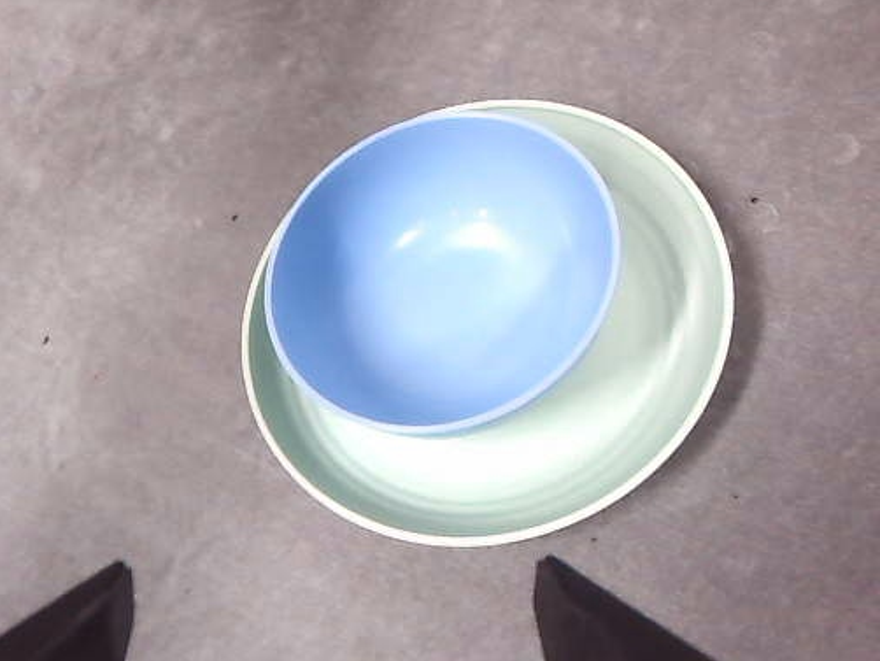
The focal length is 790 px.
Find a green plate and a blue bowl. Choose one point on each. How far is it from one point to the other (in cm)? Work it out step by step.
Green plate: at (635, 398), depth ≈ 31.4 cm
Blue bowl: at (442, 267), depth ≈ 36.9 cm
Difference in the image plane ≈ 9.2 cm
Depth difference = 36.9 - 31.4 = 5.5 cm
Distance = √(difference in the image plane² + depth difference²) = √(9.2² + 5.5²) = 10.7 cm
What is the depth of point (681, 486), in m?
0.303
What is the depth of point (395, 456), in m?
0.341
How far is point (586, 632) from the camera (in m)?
0.100
